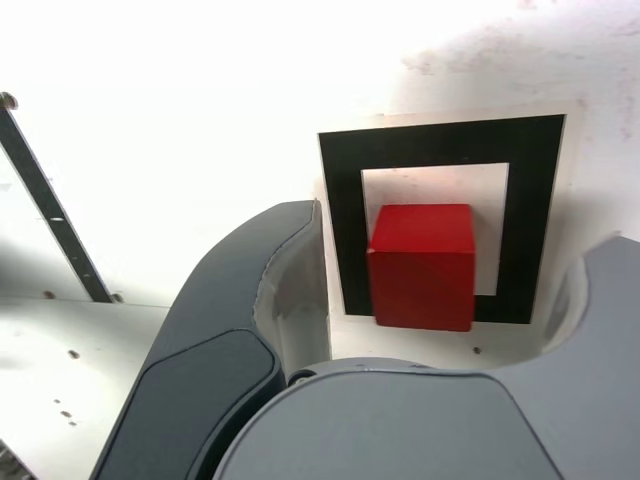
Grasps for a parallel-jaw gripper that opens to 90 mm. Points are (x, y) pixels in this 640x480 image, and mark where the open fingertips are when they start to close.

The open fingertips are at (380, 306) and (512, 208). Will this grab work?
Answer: Yes

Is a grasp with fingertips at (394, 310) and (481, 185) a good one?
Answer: Yes

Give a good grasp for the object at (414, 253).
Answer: [[355, 251], [496, 252]]

